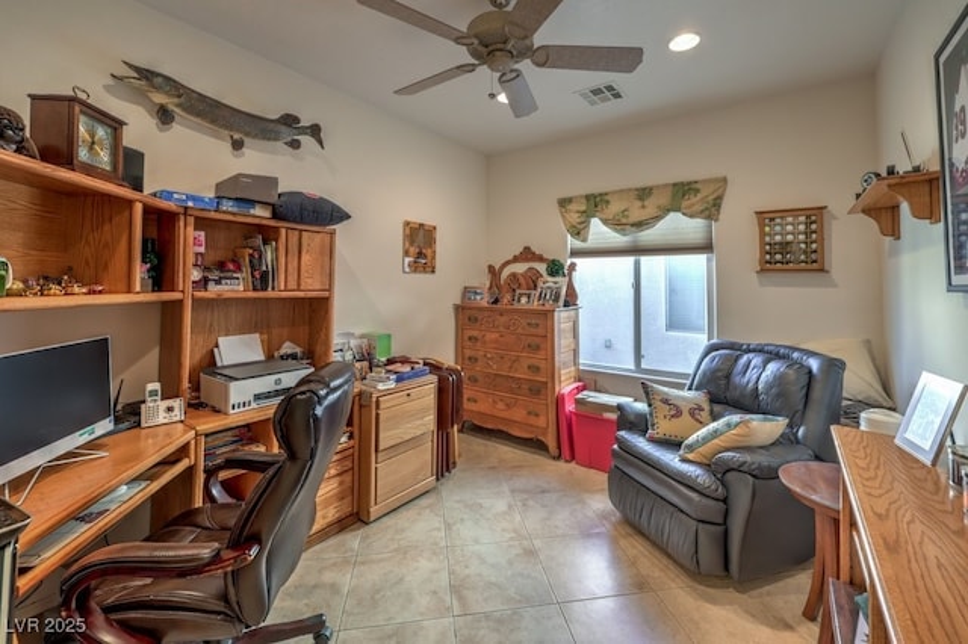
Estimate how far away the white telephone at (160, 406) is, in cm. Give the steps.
Edges: (157, 381), (157, 426)
Physical size across the view ≈ 19.5 cm
Apparent size = 426 − 381 = 45 px
Focal length ≈ 410 px
Distance = focal length × physical size / apparent size = 410 × 19.5 / 45 = 177.7 cm
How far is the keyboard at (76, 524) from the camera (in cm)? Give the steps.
Edges: (18, 567), (145, 479)
Physical size across the view ≈ 44.8 cm
Apparent size = √((145 − 18)² + (567 − 479)²) = 155 px
Distance = focal length × physical size / apparent size = 410 × 44.8 / 155 = 118.5 cm
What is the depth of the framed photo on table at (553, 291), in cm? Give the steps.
Edges: (537, 292), (566, 292)
Physical size across the view ≈ 25.8 cm
Apparent size = 566 − 537 = 29 px
Distance = focal length × physical size / apparent size = 410 × 25.8 / 29 = 364.8 cm
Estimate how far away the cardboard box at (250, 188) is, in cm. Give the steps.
Edges: (215, 184), (279, 193)
Physical size across the view ≈ 33.0 cm
Apparent size = √((279 − 215)² + (193 − 184)²) = 65 px
Distance = focal length × physical size / apparent size = 410 × 33.0 / 65 = 208.2 cm
